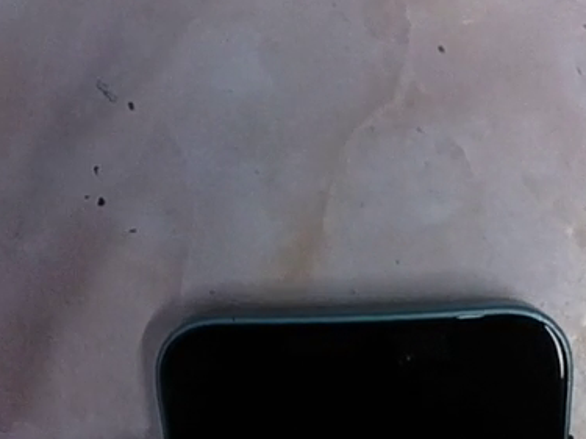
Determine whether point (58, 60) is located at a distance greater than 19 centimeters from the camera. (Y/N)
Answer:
N
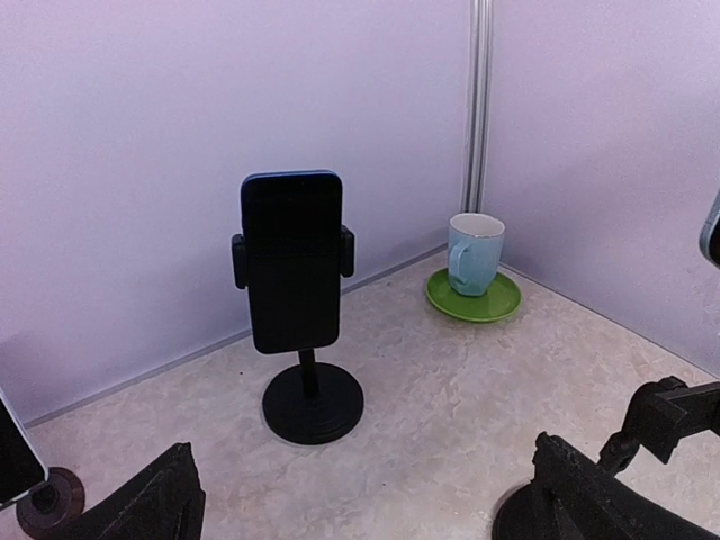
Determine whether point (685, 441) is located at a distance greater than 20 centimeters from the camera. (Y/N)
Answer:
Y
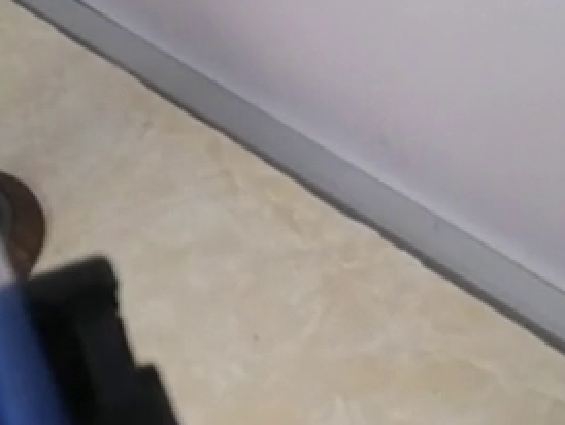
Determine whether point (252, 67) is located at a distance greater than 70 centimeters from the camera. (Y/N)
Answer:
N
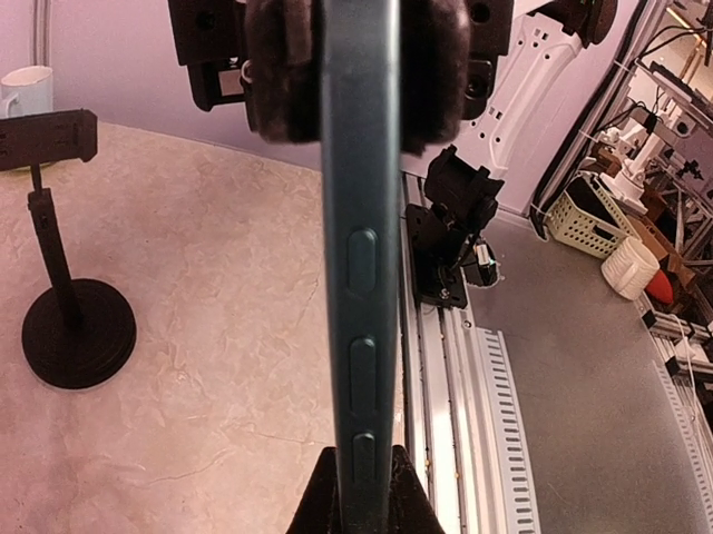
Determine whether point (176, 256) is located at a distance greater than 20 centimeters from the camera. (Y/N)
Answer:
Y
